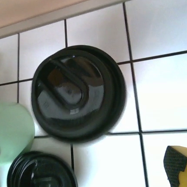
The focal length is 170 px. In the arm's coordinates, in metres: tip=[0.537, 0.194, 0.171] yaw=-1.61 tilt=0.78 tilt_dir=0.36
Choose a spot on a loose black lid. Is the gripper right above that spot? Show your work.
Loose black lid: at (41, 183)
Where the gripper would land: (120, 142)
Error right in the image ~ -0.109 m
Error up in the image ~ -0.054 m
Image right, in the arm's axes = (cos(yaw), sin(yaw)) = (cos(-1.61), sin(-1.61)) = (-0.039, -0.999)
Image up, in the arm's axes = (-sin(yaw), cos(yaw)) = (0.999, -0.039)
Move = error right * image right + error up * image up = -0.109 * (-0.039, -0.999) + (-0.054) * (0.999, -0.039) = (-0.050, 0.111) m
Goal = tip + move = (0.537, 0.194) + (-0.050, 0.111) = (0.487, 0.305) m
Distance to move = sqrt((-0.050)**2 + 0.111**2) = 0.122 m
Lined up (within 0.02 m)? 0.122 >= 0.02, so no
